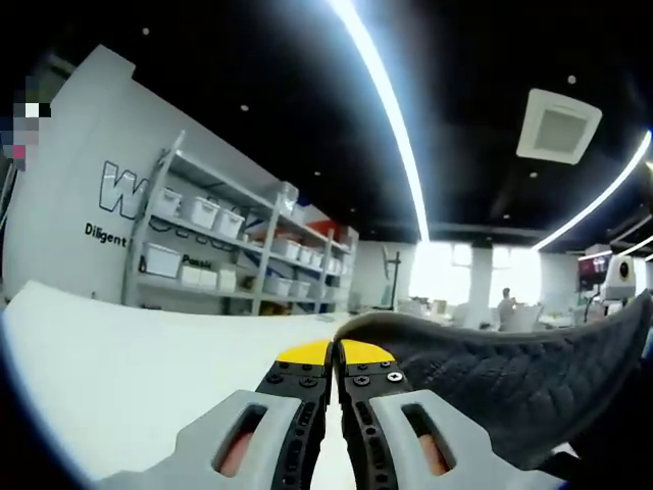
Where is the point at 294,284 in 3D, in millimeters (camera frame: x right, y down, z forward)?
(-574, 643, 3406)

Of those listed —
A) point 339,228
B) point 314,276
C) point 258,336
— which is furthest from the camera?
point 339,228

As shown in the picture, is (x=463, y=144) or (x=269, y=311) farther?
(x=269, y=311)

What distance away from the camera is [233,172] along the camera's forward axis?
2674 millimetres

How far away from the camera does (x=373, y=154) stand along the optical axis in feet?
8.660

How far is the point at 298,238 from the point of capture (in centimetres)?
398.9

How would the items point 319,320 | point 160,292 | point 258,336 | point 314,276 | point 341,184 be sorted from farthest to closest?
point 314,276
point 341,184
point 160,292
point 319,320
point 258,336

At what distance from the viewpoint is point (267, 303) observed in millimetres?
3273

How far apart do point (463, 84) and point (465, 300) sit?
5.225 meters

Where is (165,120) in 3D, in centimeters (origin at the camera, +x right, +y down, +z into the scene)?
(-187.5, -140.4, 162.4)

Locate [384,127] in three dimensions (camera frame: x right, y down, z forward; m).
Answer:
(0.599, -1.298, 2.102)

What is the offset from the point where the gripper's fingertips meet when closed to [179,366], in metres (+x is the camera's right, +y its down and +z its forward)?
(-0.313, 0.206, 0.190)

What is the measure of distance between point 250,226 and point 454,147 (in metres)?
2.939

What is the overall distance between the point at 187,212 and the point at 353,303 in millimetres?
4997

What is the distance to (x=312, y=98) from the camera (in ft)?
5.970

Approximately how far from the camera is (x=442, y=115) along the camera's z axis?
169.7 cm

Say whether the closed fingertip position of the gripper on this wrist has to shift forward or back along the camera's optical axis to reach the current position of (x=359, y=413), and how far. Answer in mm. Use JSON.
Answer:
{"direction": "back", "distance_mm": 72}

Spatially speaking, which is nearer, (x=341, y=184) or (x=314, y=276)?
(x=341, y=184)

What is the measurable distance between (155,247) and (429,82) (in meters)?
2.856

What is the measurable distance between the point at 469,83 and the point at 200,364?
236.3cm

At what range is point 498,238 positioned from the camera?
4.456 metres

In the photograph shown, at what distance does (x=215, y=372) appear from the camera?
0.361m

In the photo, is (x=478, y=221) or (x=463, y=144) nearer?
(x=463, y=144)

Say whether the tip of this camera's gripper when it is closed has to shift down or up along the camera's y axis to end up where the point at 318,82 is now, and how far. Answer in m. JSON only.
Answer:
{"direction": "up", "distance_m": 1.551}

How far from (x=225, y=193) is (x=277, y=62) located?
61.12 inches

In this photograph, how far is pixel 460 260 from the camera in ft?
17.085

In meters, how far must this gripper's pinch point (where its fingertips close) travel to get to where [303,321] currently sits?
1.210
